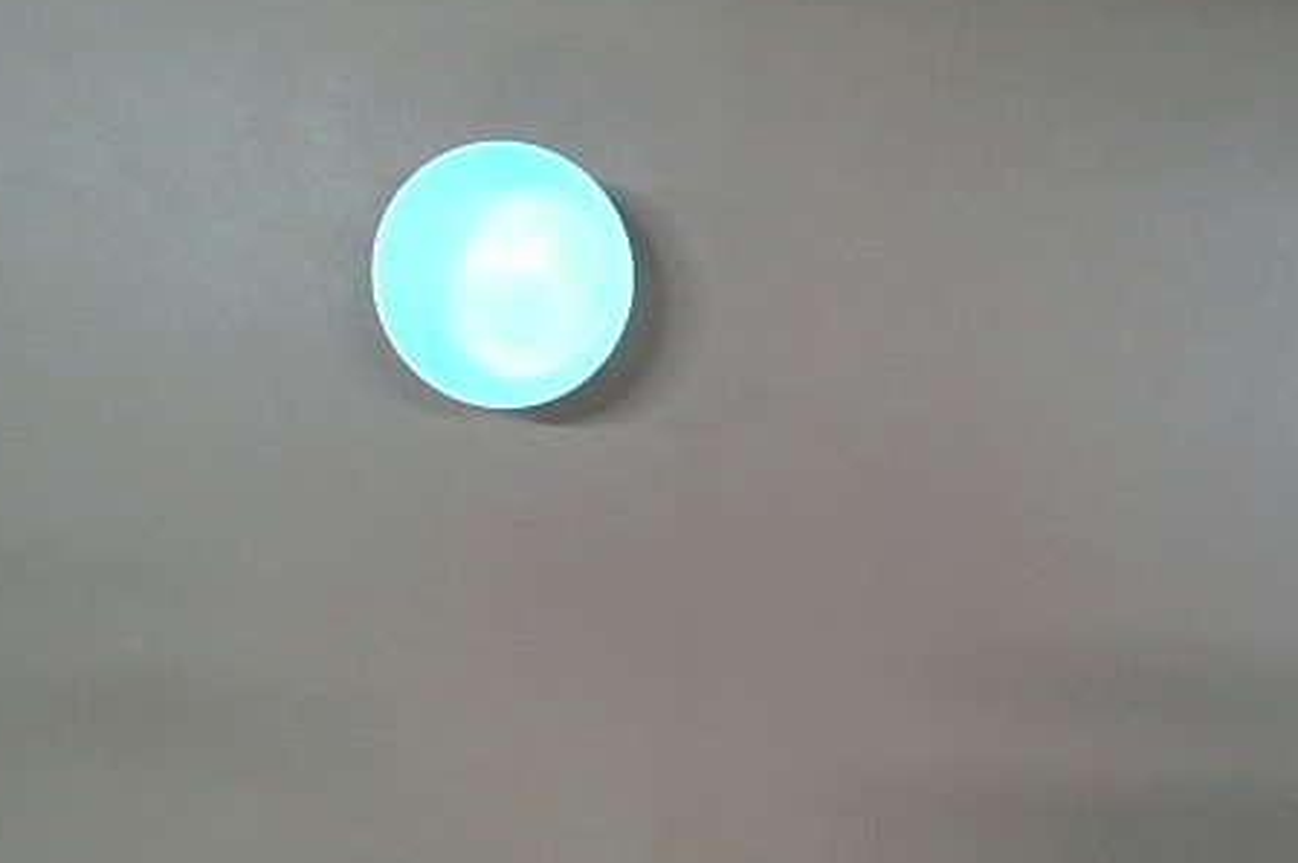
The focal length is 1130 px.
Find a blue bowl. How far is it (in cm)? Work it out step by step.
Pixel: (505, 273)
Endpoints: (505, 143), (505, 409)
Size in the image = 409 - 143 = 266 px
Real size: about 12.2 cm
Distance from the camera = focal length * real size / size in the image = 1130 * 12.2 / 266 = 51.8 cm
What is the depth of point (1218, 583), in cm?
56.3
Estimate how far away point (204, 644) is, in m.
0.580
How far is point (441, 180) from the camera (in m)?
0.511
